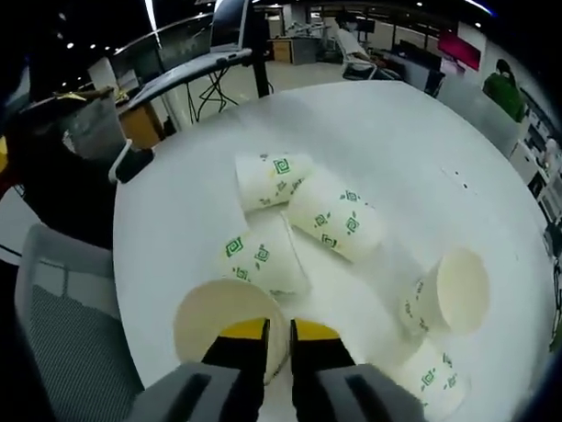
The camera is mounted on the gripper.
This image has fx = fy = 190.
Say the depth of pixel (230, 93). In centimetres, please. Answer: 241.5cm.
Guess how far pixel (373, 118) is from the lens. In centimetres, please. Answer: 38.3cm.
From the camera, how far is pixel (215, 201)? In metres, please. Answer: 0.257m.
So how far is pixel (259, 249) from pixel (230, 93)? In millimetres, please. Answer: 2985mm.
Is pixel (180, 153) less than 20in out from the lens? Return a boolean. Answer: True
